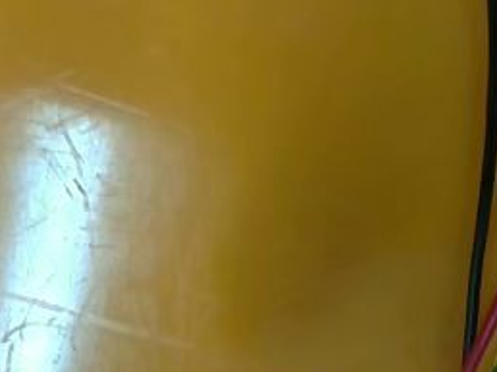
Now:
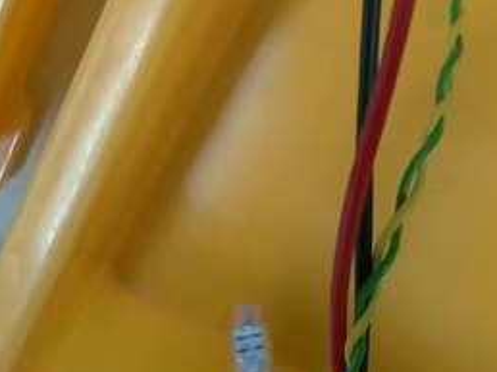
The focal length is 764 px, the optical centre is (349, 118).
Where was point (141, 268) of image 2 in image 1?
out of view
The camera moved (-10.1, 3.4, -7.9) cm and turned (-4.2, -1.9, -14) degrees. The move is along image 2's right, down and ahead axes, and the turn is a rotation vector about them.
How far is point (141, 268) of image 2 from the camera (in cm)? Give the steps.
Same point in image 1: out of view, so can't triangulate
Depth ≈ 25.6 cm
